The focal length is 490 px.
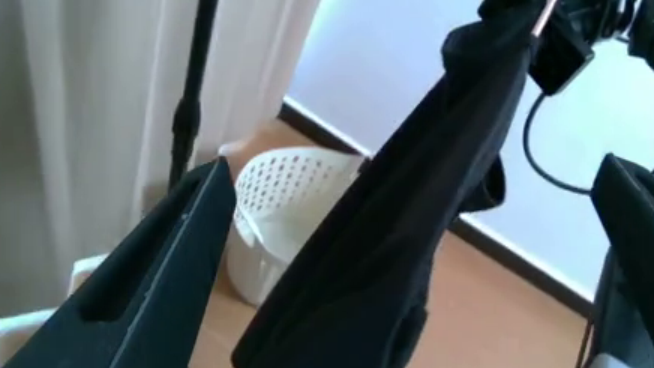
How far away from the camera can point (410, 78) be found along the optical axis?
1.574 metres

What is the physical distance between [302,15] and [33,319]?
3.471 ft

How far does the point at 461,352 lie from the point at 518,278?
0.428 metres

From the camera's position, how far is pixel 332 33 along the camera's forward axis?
5.315 feet

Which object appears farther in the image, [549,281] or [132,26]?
[549,281]

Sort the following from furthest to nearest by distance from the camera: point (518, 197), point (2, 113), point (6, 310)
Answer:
point (518, 197) → point (6, 310) → point (2, 113)

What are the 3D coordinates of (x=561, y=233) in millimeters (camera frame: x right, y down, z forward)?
(791, 167, 1549)

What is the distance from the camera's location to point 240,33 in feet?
3.987

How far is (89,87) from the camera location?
32.39 inches

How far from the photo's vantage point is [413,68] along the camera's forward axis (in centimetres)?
154.7

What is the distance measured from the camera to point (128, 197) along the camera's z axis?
1.193m

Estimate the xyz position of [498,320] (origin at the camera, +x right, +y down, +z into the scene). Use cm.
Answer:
(58.7, 46.6, 158.8)

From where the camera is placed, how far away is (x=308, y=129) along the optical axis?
1861 mm

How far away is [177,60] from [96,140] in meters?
0.209

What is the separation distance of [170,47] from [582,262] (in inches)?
56.36

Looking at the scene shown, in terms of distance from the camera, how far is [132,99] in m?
0.927

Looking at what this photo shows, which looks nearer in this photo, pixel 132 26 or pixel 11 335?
pixel 132 26

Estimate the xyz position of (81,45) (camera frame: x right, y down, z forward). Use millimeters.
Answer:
(-346, -197, 736)

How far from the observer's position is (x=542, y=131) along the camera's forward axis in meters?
1.400

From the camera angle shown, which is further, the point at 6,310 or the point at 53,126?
the point at 6,310

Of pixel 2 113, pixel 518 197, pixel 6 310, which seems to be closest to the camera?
pixel 2 113

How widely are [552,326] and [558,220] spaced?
0.403 m

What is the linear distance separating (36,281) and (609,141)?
1.469m
